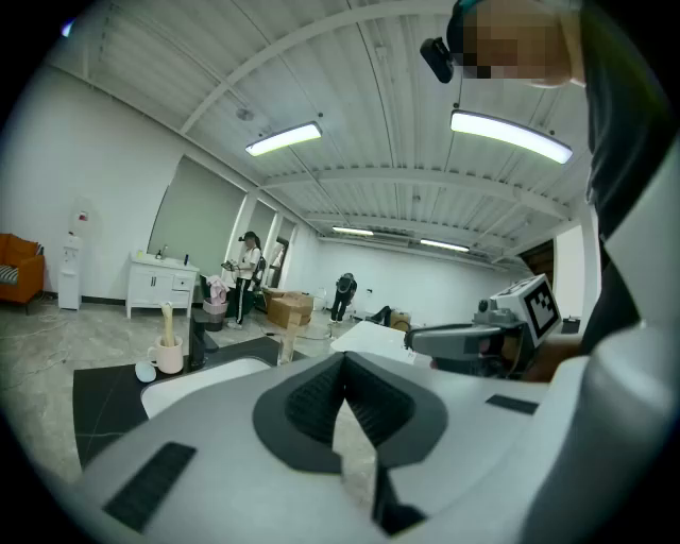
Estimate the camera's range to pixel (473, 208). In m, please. 2.27 m
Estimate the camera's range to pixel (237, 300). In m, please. 2.22 m
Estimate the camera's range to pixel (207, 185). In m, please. 2.26 m
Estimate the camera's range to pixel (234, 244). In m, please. 3.05 m
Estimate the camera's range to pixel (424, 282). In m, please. 4.38 m
